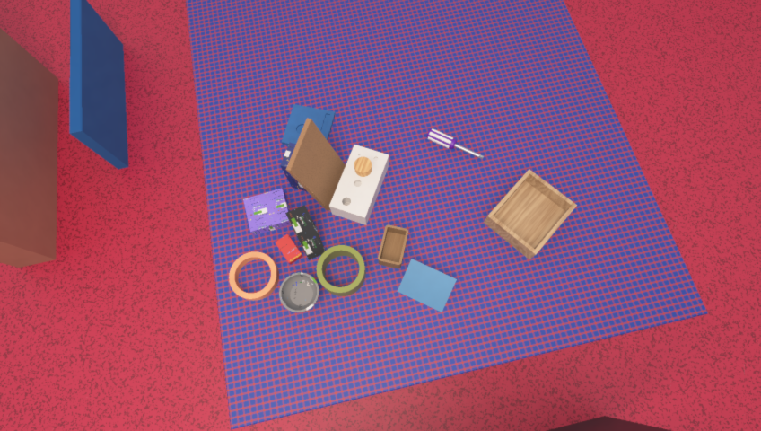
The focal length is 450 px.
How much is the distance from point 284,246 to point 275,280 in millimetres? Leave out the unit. 76
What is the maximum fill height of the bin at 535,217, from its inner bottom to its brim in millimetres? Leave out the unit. 37
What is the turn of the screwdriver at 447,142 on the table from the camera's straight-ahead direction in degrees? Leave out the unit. 59
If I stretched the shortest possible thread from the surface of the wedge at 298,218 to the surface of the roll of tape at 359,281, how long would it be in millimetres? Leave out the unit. 9
